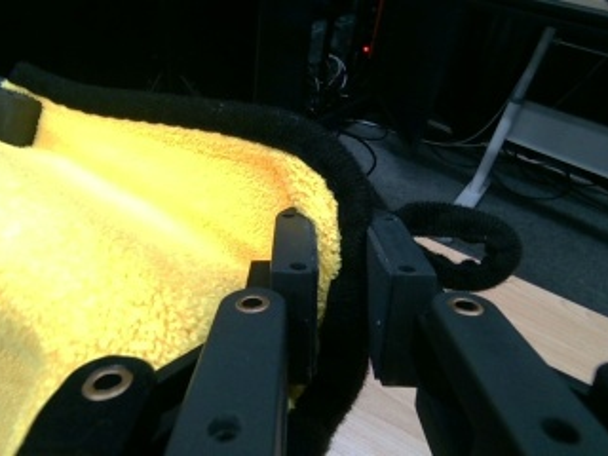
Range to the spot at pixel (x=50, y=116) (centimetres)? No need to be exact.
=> It's roughly 17 centimetres from the lens.
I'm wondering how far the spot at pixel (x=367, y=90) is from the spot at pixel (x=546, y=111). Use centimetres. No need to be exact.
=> I'd say 78 centimetres.
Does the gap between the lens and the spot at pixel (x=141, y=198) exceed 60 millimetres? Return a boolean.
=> true
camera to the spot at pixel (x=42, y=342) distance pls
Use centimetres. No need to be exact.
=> Roughly 10 centimetres from the viewpoint.
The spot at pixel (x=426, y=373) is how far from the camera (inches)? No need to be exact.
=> 3 inches from the camera.
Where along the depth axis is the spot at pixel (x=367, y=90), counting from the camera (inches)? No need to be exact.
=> It's about 74 inches away.
